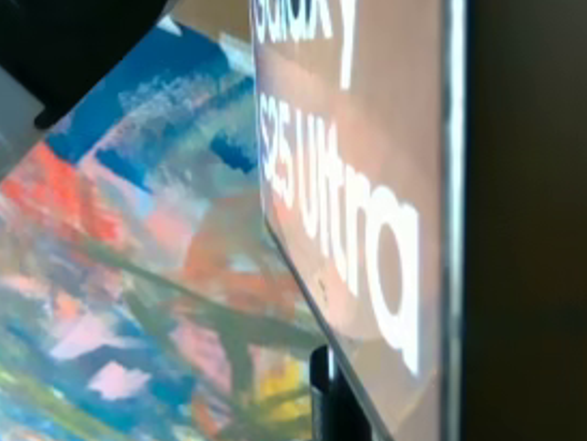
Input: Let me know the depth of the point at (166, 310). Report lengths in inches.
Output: 45.5 in
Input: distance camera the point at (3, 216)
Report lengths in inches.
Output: 41.9 in
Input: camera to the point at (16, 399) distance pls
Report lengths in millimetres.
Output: 1460 mm
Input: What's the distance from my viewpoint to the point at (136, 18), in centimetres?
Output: 19.4 cm
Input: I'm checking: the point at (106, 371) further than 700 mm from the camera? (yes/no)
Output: yes
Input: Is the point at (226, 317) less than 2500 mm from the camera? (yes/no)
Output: yes
